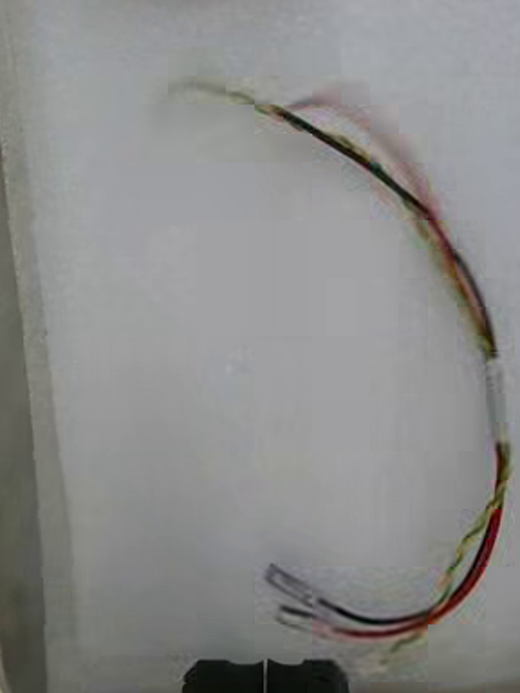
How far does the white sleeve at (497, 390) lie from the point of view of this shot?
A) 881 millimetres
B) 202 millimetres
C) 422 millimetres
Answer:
B) 202 millimetres
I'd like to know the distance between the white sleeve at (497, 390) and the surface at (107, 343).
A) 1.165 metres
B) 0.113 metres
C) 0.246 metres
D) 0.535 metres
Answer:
B) 0.113 metres
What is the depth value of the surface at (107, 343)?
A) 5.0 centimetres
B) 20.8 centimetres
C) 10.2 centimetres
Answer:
B) 20.8 centimetres
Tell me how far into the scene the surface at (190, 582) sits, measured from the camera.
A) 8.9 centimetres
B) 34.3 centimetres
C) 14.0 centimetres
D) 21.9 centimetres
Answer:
D) 21.9 centimetres
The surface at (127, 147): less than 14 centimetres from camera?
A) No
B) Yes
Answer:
A) No
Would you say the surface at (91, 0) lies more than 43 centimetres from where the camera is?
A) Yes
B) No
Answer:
B) No
